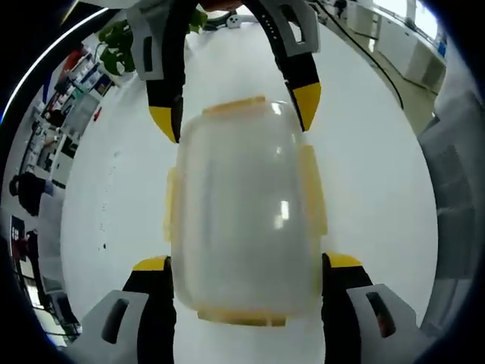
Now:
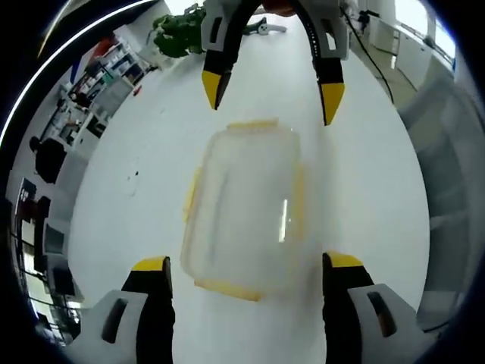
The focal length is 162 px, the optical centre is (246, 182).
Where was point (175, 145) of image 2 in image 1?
[133, 218]
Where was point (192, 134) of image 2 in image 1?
[149, 204]
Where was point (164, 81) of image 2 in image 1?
[119, 103]
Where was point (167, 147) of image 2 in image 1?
[126, 219]
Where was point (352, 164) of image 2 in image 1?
[368, 250]
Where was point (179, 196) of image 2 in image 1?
hidden
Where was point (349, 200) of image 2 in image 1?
hidden
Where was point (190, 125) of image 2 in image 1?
[144, 187]
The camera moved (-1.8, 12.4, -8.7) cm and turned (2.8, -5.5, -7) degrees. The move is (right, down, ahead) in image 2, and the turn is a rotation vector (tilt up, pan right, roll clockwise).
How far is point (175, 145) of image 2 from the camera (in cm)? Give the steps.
Same point in image 1: (133, 218)
Lens distortion: too large to triangulate
Depth by eye: about 30.9 cm
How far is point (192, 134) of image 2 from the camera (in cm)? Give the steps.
Same point in image 1: (149, 204)
Lens distortion: too large to triangulate
Depth by eye: about 30.6 cm
